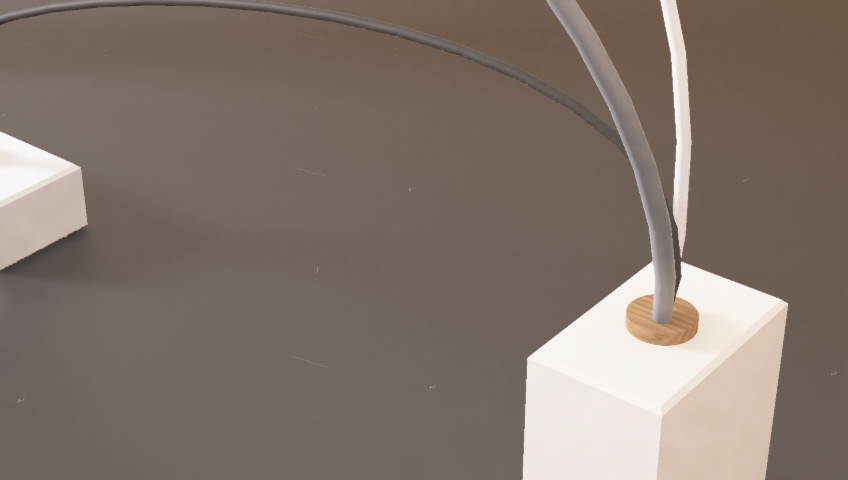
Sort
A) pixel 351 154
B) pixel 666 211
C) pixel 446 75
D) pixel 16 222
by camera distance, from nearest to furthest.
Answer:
pixel 666 211
pixel 16 222
pixel 351 154
pixel 446 75

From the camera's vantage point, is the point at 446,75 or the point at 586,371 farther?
the point at 446,75

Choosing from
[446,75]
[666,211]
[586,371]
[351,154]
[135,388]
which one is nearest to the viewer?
[666,211]

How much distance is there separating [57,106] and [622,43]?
0.34m

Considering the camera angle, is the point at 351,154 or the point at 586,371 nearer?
the point at 586,371

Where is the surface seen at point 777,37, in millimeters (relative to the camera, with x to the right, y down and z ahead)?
(215, -123, 1038)

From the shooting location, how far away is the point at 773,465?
68.0 centimetres

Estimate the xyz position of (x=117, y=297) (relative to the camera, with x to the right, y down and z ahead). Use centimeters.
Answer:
(-14.1, 2.7, 78.6)

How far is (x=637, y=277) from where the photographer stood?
2.030ft

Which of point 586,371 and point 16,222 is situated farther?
point 16,222

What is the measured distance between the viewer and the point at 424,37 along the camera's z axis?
60.1 centimetres

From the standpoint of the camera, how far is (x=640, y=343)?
22.93 inches

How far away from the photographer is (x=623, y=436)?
0.56 m

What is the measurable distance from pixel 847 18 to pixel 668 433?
0.57 meters

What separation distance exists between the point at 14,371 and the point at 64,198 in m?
0.12

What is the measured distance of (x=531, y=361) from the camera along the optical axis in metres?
0.58

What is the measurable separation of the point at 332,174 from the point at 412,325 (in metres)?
0.15

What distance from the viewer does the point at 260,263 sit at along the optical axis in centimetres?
81.2

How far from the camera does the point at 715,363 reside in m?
0.57

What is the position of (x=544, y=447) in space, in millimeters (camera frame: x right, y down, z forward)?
(42, 72, 591)

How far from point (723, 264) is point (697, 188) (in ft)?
0.24

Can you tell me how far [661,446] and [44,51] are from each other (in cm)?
58.2

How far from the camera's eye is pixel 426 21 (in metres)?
1.06
